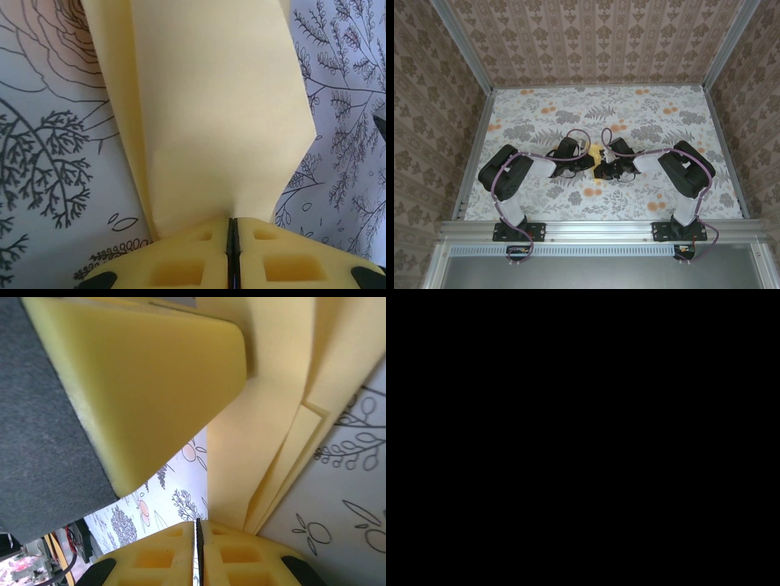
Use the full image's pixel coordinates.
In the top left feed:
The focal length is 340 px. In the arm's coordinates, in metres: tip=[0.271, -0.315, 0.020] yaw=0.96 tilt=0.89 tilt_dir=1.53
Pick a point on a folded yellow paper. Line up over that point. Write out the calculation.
Folded yellow paper: at (206, 72)
Where the gripper would land: (215, 226)
Error right in the picture ~ -0.011 m
Error up in the picture ~ 0.044 m
Picture right, in the arm's axes = (cos(yaw), sin(yaw)) = (cos(0.96), sin(0.96)) = (0.574, 0.819)
Picture up, in the arm's axes = (-sin(yaw), cos(yaw)) = (-0.819, 0.574)
Move = error right * picture right + error up * picture up = -0.011 * (0.574, 0.819) + 0.044 * (-0.819, 0.574) = (-0.042, 0.016) m
New position = tip + move = (0.271, -0.315) + (-0.042, 0.016) = (0.229, -0.299) m
Distance to move = sqrt((-0.042)**2 + 0.016**2) = 0.045 m
Lined up before the move (within 0.02 m)? 0.045 >= 0.02, so no
